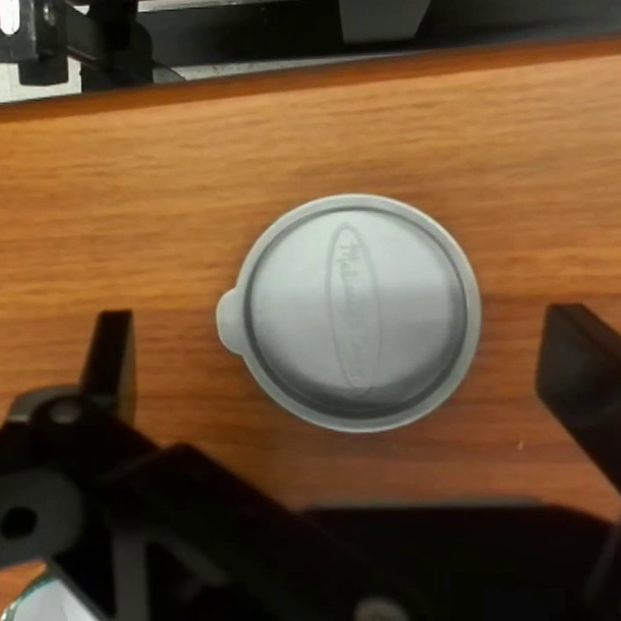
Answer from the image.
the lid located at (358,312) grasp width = 6.5cm
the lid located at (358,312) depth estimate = 20.4cm
